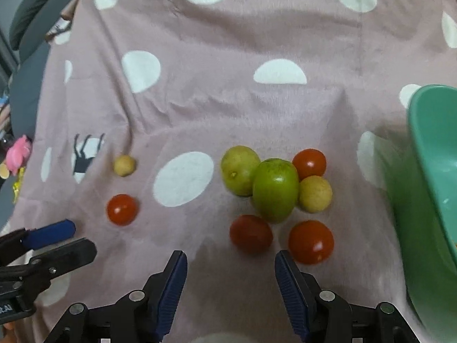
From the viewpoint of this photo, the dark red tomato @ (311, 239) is 0.118 meters away.
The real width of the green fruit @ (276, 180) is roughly 0.030 meters.
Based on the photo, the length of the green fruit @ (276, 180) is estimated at 0.043 meters.
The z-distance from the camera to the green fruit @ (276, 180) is 0.133 meters.
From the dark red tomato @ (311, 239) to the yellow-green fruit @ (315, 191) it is 0.036 meters.
